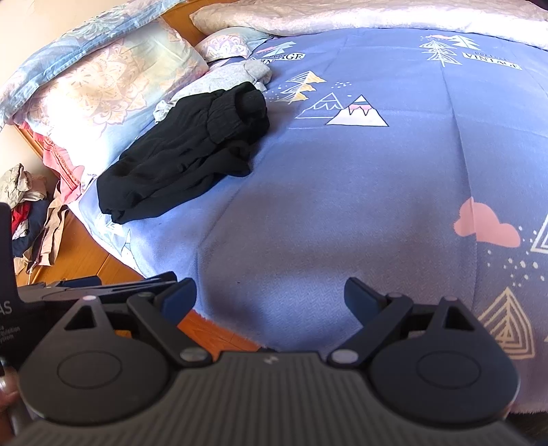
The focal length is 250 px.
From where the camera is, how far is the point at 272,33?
81.6 cm

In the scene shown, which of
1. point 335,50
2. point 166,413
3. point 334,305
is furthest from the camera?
point 335,50

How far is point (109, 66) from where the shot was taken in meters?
0.511

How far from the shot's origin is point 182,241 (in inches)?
9.56

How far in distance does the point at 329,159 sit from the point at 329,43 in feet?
1.851

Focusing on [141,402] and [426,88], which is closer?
[141,402]

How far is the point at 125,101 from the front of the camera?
553 mm

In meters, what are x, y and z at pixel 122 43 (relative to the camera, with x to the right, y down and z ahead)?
(-0.442, -0.556, 0.528)

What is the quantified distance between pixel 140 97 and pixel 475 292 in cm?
78.5

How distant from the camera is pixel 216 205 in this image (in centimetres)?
26.0

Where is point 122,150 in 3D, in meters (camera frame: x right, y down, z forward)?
(-0.370, -0.196, 0.554)

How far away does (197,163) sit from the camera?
0.859 feet

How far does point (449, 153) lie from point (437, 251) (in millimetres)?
121

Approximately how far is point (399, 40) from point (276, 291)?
68.0 centimetres

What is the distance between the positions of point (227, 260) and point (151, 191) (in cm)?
12.4

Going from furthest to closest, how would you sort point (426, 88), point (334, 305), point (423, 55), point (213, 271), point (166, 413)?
point (423, 55) → point (426, 88) → point (213, 271) → point (334, 305) → point (166, 413)

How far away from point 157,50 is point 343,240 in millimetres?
833

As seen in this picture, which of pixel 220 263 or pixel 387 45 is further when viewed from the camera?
pixel 387 45

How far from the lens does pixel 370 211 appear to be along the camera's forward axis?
0.193 metres

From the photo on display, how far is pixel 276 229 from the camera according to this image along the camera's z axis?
0.213 meters

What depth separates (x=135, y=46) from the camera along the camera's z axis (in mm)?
564

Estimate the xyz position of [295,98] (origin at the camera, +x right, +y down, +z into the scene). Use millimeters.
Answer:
(43, -214, 388)

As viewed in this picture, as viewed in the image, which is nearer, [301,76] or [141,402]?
[141,402]
